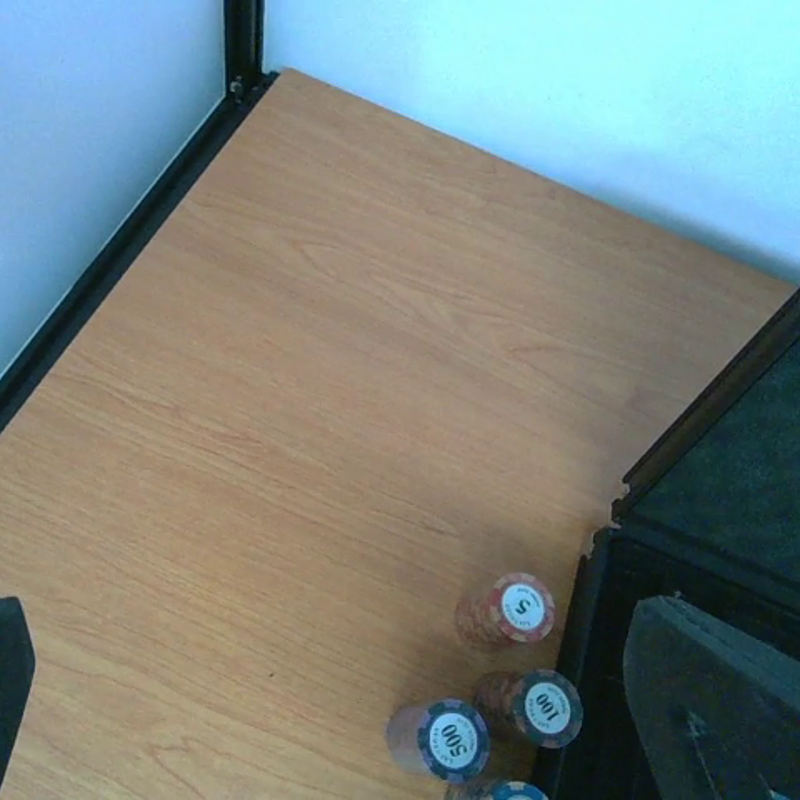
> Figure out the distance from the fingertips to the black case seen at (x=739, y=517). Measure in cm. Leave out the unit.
42.7
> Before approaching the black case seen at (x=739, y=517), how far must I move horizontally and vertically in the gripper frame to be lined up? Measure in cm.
right 27.0, down 17.4
